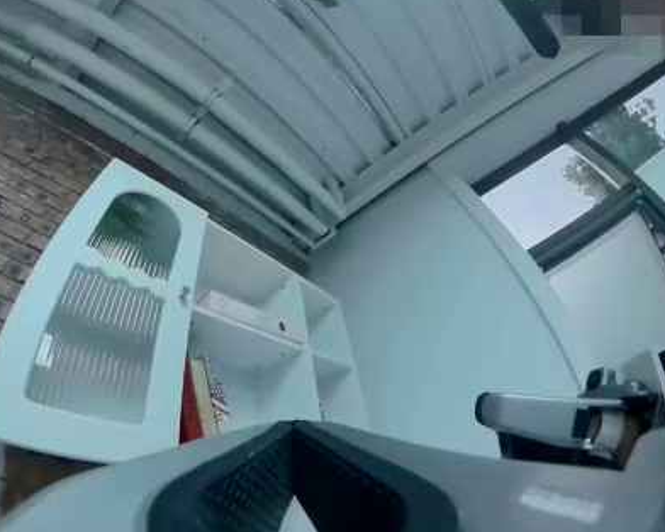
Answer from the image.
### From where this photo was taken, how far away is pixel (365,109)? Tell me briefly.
Pixel (365,109) sits about 5.1 feet away.

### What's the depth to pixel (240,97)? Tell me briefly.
4.3 feet from the camera.

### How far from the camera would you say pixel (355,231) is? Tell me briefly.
Approximately 5.9 feet.

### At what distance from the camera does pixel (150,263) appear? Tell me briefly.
1.5 feet from the camera.

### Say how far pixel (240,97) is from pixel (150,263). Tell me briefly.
The distance is about 4.3 feet.

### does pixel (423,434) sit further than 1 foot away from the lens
Yes

